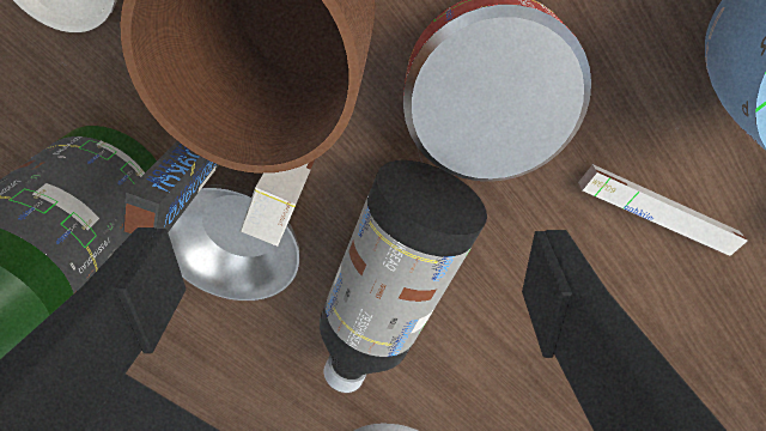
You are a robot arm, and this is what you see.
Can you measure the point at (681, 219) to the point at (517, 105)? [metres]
0.135 m
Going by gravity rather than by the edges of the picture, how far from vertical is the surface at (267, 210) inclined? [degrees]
90 deg
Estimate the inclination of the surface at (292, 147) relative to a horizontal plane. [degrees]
88 deg
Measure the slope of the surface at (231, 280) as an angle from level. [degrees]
52 deg
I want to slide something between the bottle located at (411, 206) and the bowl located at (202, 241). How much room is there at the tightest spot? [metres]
0.024 m
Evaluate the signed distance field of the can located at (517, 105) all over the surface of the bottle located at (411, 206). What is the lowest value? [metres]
0.015 m
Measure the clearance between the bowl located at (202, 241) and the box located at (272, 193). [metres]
0.004 m
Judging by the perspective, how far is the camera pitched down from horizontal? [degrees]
55 deg
